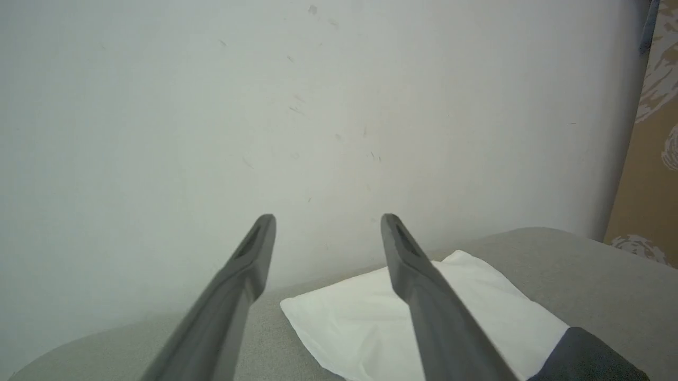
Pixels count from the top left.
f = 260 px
Question: Please give distance of the spot at pixel (x=257, y=341) from the spot at pixel (x=479, y=201). (Unit: centimeters)
Answer: 63.6

Question: Please give distance of the spot at pixel (x=380, y=147) from the spot at pixel (x=558, y=305). (Unit: centimeters)
Answer: 40.8

Question: Please give distance of the spot at pixel (x=386, y=94) from the spot at pixel (x=285, y=106). (Unit: centimeters)
Answer: 21.9

Question: Let me know whether the spot at pixel (x=257, y=341) is farther from the camera than 15 centimetres. Return a boolean.
Answer: True

Question: Report the depth value at the spot at pixel (x=380, y=147). (Unit: centimeters)
Answer: 59.2

Question: Work out how far the spot at pixel (x=285, y=106) is from the camera's viewpoint. (Unit: centimeters)
Answer: 51.6

